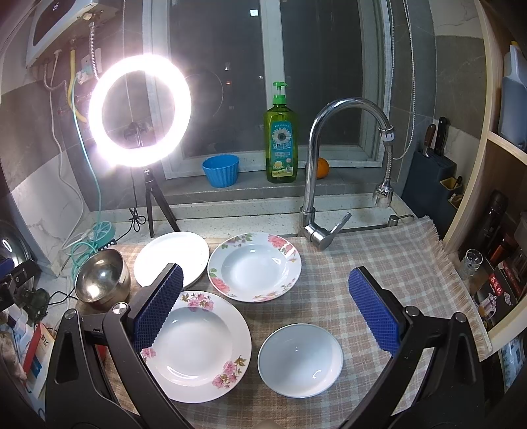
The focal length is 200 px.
With a dark bar growing down from the image's top, would the blue cup stay uncovered longer than the tap?
no

After a horizontal flip of the image, would the tap sit on the right side of the blue cup?
no

After turning the image 90 degrees clockwise, is the blue cup above or below the orange at (322,175)?
above

